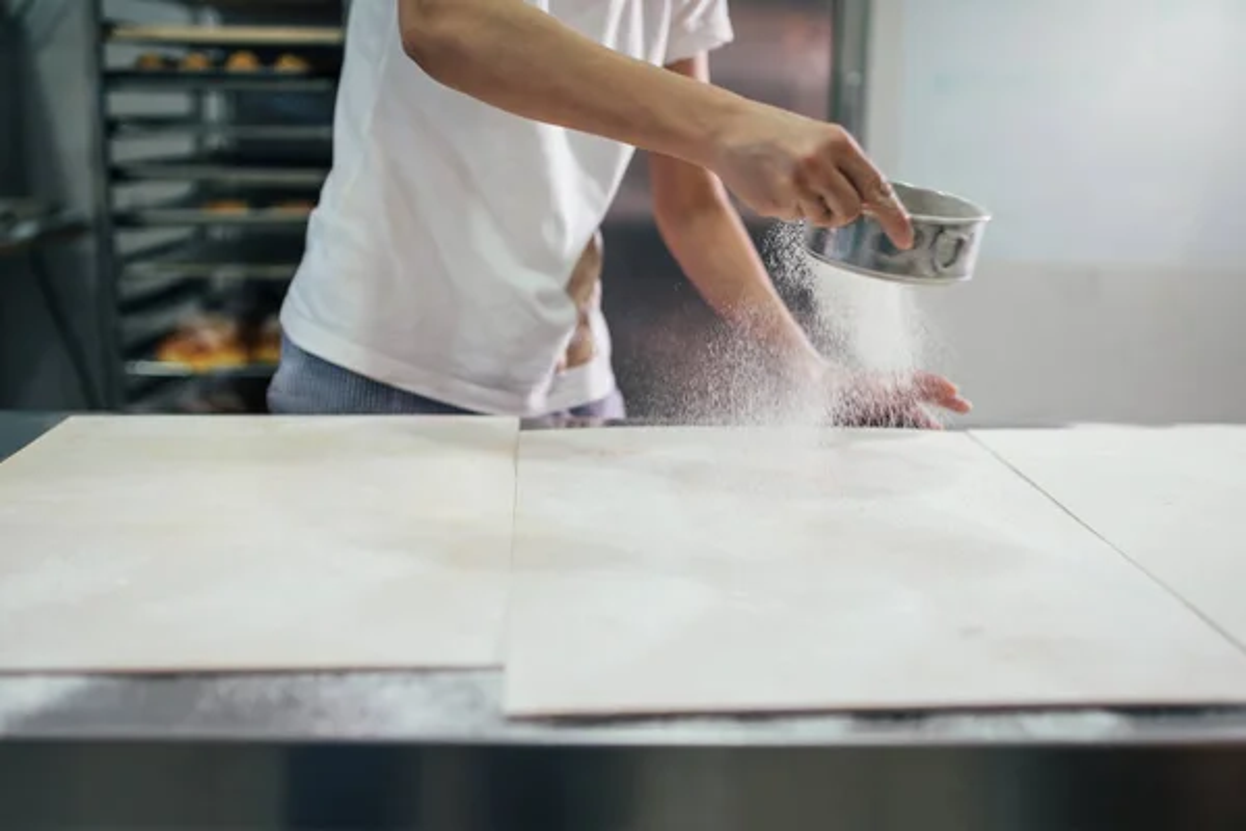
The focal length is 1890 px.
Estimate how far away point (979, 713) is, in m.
1.386
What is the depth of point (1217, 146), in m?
3.174
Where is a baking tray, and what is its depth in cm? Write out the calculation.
Location: (225, 36)
Edge pixels: (104, 32), (343, 38)
Size in the image = √((343 - 104)² + (38 - 32)²) = 239 px
Physical size ≈ 42.0 cm
Distance from the camera = focal length · physical size / size in the image = 1890 · 42.0 / 239 = 332.1 cm
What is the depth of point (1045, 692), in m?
1.400
